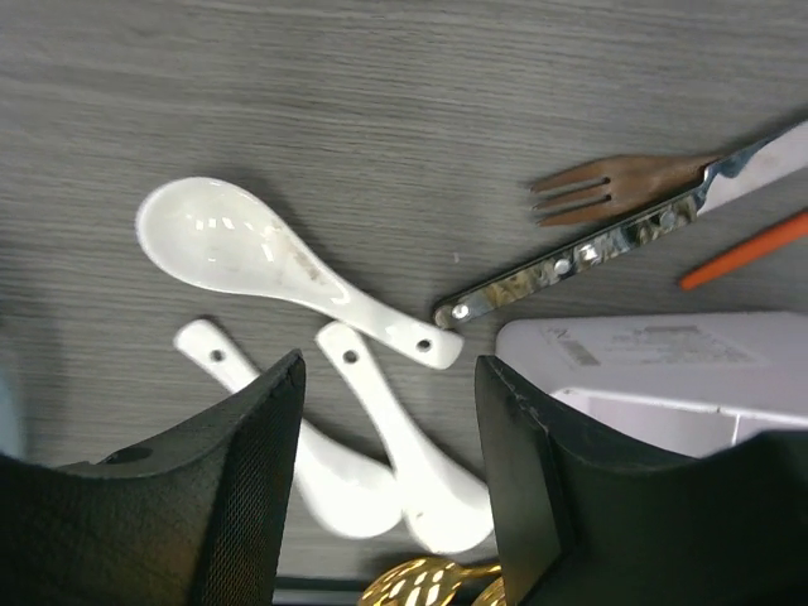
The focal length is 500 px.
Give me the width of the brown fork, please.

2.2 cm

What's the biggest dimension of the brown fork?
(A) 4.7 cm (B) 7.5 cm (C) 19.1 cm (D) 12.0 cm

(B) 7.5 cm

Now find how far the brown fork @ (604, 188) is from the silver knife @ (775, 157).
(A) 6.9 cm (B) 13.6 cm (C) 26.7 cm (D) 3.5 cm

(A) 6.9 cm

